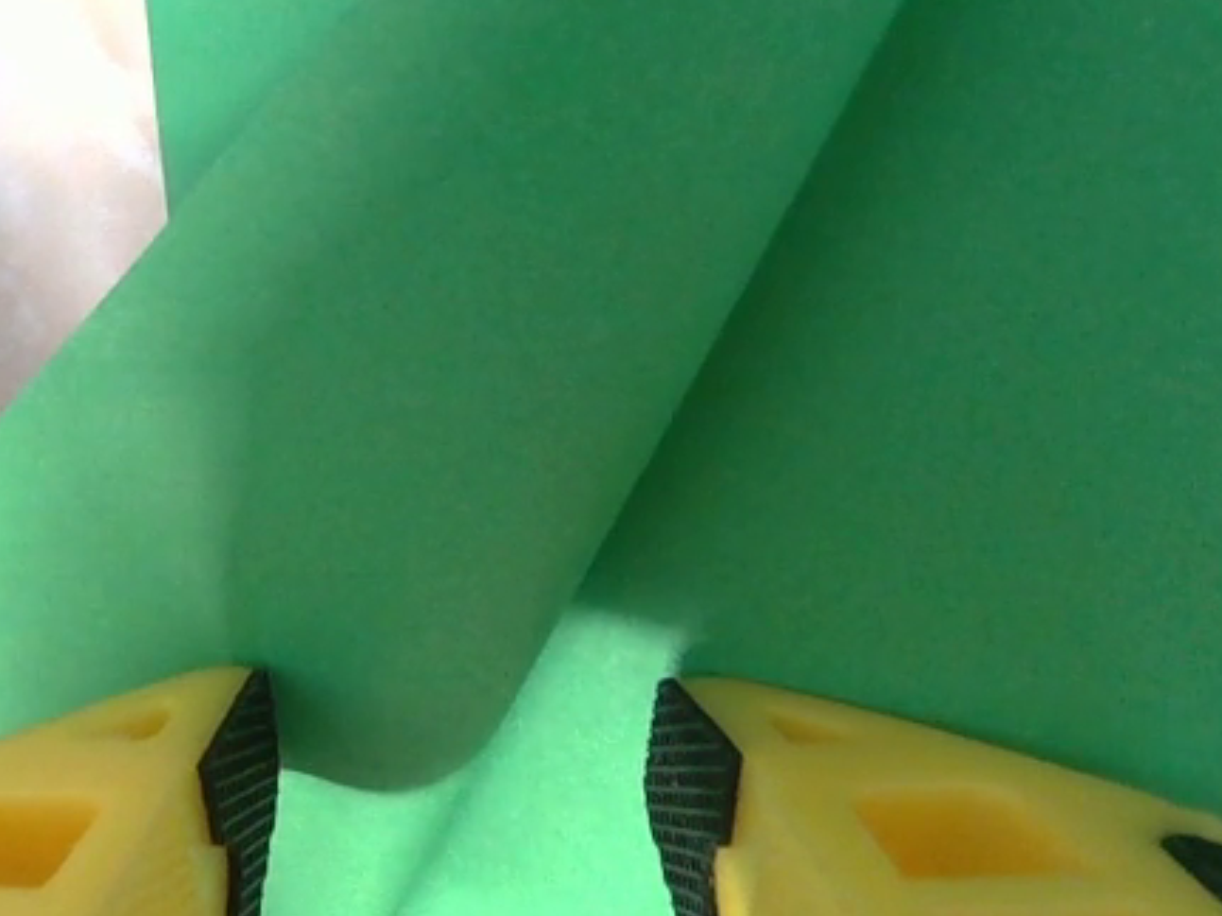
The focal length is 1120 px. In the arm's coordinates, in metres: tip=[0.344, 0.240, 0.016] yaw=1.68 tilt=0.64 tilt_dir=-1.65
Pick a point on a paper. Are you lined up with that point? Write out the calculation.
Paper: pixel (1022, 370)
Where the gripper would land if lowered straight down: (478, 720)
Gap right in the image: about 0.035 m
Gap up in the image: about 0.038 m
Image right, in the arm's axes = (cos(yaw), sin(yaw)) = (cos(1.68), sin(1.68)) = (-0.109, 0.994)
Image up, in the arm's axes = (-sin(yaw), cos(yaw)) = (-0.994, -0.109)
Move = gap right * image right + gap up * image up = 0.035 * (-0.109, 0.994) + 0.038 * (-0.994, -0.109) = (-0.042, 0.031) m
Goal = tip + move = (0.344, 0.240) + (-0.042, 0.031) = (0.302, 0.271) m
Distance to move = sqrt((-0.042)^2 + 0.031^2) = 0.052 m
Lined up (within 0.02 m)? 0.052 >= 0.02, so no
